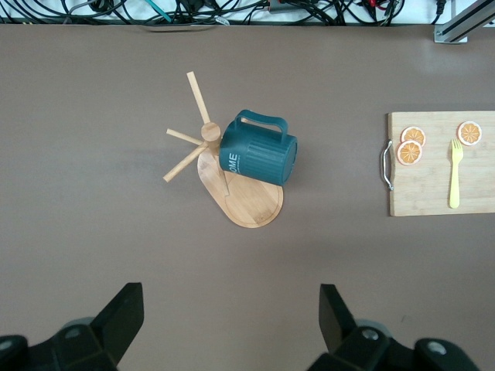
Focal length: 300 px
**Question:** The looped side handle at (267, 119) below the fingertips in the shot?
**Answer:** no

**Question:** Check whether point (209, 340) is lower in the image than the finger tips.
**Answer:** yes

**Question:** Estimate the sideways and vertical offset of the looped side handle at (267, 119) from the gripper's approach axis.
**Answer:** right: 3.4 cm, up: 13.6 cm

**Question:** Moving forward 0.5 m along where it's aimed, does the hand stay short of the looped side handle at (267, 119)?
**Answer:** no

